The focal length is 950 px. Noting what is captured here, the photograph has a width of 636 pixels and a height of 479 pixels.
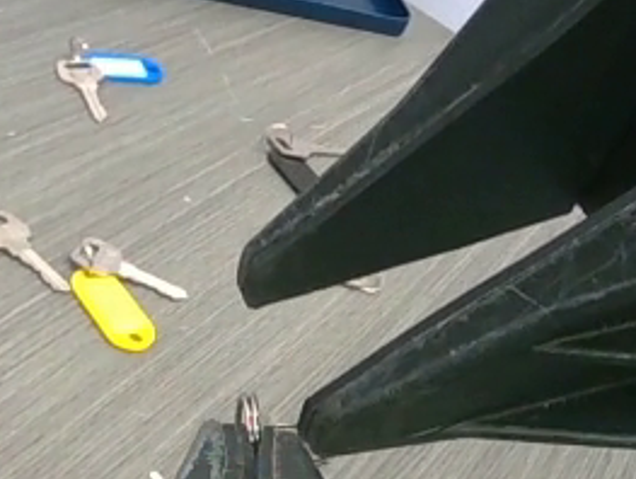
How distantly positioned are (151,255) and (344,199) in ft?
0.93

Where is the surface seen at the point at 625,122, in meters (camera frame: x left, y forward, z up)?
(-0.057, 0.181, 0.021)

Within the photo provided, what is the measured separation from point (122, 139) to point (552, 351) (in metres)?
0.38

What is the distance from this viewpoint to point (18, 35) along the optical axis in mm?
529

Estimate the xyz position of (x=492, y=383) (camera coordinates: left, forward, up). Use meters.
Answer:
(-0.027, 0.150, -0.023)

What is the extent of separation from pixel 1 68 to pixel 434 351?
0.41m

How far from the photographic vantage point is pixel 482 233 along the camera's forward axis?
0.19 m

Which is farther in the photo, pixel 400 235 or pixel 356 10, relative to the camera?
pixel 356 10

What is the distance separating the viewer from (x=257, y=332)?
42.1 centimetres

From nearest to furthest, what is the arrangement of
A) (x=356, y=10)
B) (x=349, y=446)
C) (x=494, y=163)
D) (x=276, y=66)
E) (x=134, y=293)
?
(x=349, y=446) < (x=494, y=163) < (x=134, y=293) < (x=276, y=66) < (x=356, y=10)

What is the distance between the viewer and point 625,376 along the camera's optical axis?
0.556 ft

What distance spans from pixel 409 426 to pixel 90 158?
0.35 m

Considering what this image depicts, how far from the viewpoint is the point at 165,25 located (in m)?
0.60

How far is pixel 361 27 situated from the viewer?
0.71 metres

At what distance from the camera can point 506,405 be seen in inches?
6.31

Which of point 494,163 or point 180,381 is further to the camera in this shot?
point 180,381

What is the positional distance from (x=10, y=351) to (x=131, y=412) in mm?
52

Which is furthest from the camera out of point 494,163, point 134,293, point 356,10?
point 356,10

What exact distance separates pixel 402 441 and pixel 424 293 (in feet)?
1.11

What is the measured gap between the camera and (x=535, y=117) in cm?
16.6

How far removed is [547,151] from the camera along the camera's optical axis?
0.18m

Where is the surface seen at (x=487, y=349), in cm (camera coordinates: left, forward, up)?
(-2.5, 14.1, -1.6)
